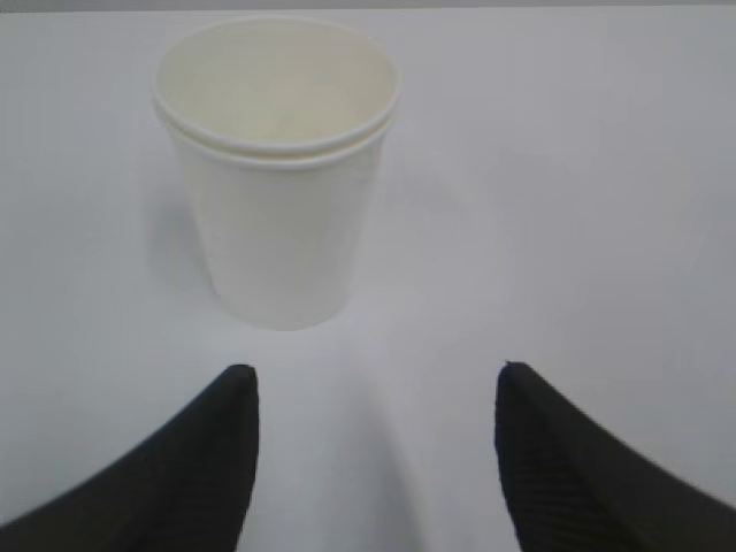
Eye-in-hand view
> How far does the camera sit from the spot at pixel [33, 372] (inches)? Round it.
Around 7 inches.
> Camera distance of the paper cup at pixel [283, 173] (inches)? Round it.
5 inches or so.
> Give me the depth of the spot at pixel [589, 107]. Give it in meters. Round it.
The depth is 0.34 meters.
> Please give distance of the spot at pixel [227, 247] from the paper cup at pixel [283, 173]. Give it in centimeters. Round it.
About 4 centimeters.
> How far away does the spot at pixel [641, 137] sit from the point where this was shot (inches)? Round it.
Depth: 13 inches.
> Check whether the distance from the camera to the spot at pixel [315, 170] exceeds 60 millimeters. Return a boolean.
True
